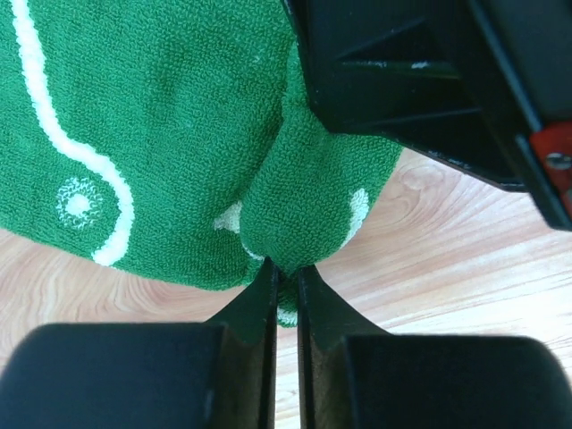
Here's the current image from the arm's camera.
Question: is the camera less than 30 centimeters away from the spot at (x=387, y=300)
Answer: yes

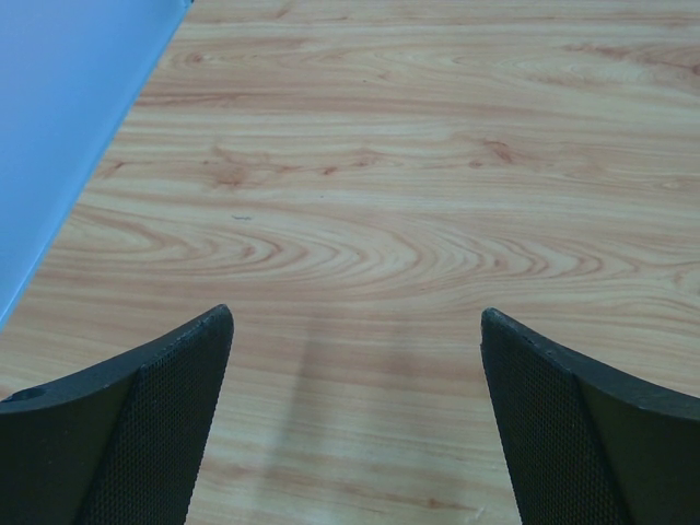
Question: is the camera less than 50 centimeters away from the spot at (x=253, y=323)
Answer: yes

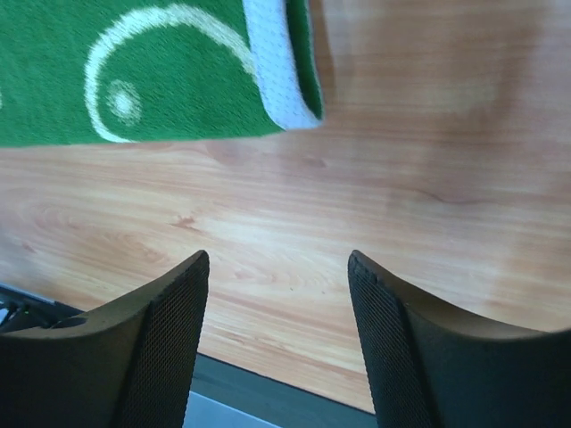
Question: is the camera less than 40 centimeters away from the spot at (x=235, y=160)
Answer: yes

